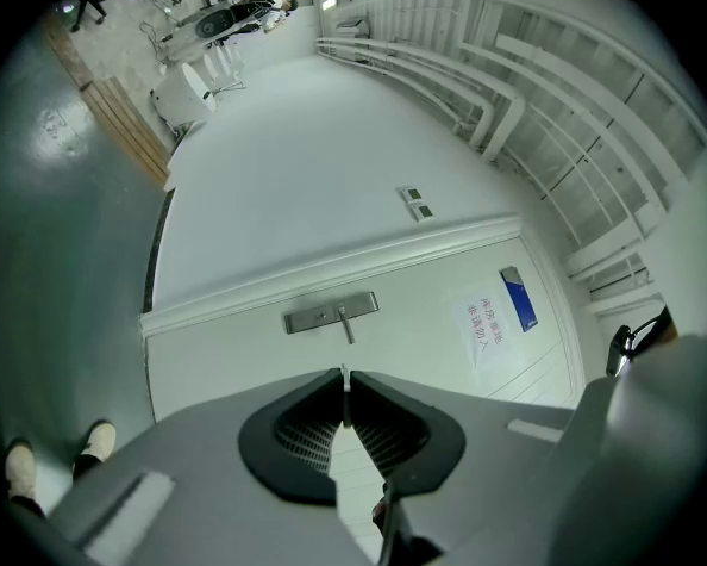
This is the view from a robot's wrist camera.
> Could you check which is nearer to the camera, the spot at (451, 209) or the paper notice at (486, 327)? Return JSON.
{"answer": "paper notice at (486, 327)"}
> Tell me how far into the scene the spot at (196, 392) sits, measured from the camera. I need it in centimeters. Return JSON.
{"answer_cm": 47.2}
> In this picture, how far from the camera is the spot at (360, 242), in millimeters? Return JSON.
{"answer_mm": 662}
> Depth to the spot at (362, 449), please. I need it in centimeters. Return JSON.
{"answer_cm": 44.4}
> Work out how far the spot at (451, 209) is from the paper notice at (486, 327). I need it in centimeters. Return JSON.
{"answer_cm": 52.4}
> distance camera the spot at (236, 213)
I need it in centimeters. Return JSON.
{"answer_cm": 71.0}
